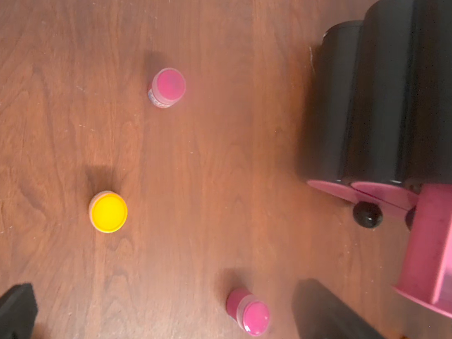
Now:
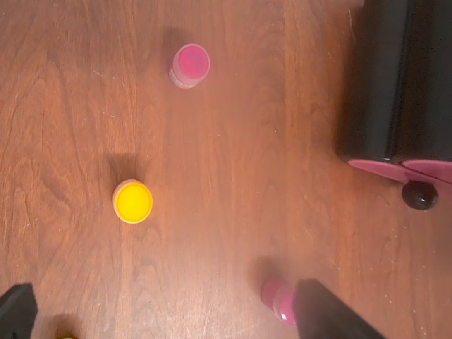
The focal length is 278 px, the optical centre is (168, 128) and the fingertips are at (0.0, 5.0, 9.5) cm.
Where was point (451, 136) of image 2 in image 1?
[388, 162]
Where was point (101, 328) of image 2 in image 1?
[70, 338]
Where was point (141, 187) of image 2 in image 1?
[117, 198]
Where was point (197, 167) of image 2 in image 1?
[170, 181]
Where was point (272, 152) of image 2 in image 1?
[240, 170]
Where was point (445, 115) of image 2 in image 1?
[384, 144]
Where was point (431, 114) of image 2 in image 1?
[373, 142]
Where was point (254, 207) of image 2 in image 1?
[222, 221]
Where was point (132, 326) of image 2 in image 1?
[101, 336]
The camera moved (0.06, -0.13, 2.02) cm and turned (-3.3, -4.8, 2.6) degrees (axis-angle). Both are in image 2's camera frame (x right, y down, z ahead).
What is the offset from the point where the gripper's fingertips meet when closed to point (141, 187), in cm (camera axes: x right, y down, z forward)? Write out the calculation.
Match in image 1: (117, 198)
Lens distortion: small
Without the rotation = (117, 198) rotated by (3.3, 4.8, -2.6) degrees = (144, 182)
Disparity in y = 182 - 187 = -5 px, too small to triangulate
Estimated depth ≈ 24.4 cm
Right of the camera ≈ -2.4 cm
Down from the camera ≈ 4.8 cm
Offset = (right, down, depth) - fingertips = (-2.4, 4.8, 24.4) - (0.0, 5.0, 9.5) = (-2.4, -0.2, 14.9) cm
Would closing now pinch that exact spot? no
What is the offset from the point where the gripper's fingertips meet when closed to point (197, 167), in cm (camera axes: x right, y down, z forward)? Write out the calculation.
Match in image 1: (170, 181)
Lens distortion: small
Without the rotation = (170, 181) rotated by (3.3, 4.8, -2.6) degrees = (195, 164)
Disparity in y = 164 - 167 = -3 px, too small to triangulate
Estimated depth ≈ 28.9 cm
Right of the camera ≈ 2.9 cm
Down from the camera ≈ 3.8 cm
Offset = (right, down, depth) - fingertips = (2.9, 3.8, 28.9) - (0.0, 5.0, 9.5) = (2.9, -1.2, 19.4) cm
Would closing now pinch that exact spot? no
